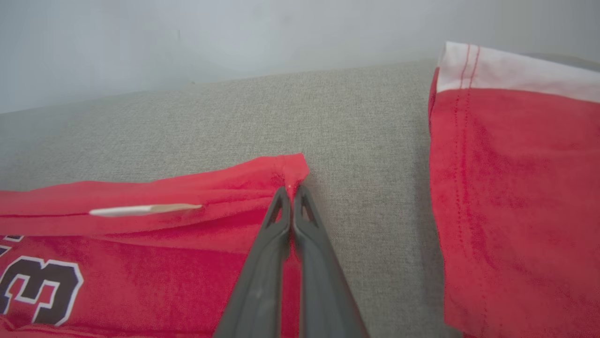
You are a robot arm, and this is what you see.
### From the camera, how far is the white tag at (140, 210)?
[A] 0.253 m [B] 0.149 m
B

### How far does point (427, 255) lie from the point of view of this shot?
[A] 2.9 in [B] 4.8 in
B

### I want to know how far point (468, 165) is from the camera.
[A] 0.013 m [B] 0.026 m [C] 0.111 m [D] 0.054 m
C

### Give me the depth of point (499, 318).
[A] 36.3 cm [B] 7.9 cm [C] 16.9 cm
B

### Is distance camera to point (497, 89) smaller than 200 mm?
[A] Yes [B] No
A

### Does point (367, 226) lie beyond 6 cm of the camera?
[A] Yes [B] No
A

